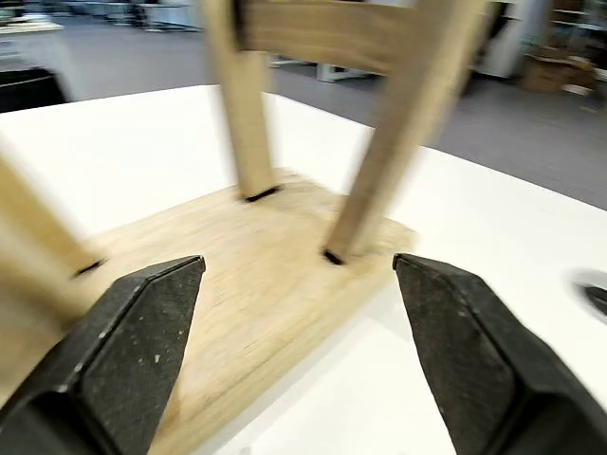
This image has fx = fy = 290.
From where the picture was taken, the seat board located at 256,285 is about seventeen centimetres away.
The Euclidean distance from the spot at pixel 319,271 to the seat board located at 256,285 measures four centimetres.
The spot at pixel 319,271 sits eighteen centimetres from the camera.
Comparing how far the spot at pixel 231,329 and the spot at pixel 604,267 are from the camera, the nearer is the spot at pixel 231,329.
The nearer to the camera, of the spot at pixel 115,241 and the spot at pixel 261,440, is the spot at pixel 261,440.
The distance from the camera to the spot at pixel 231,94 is twenty centimetres.
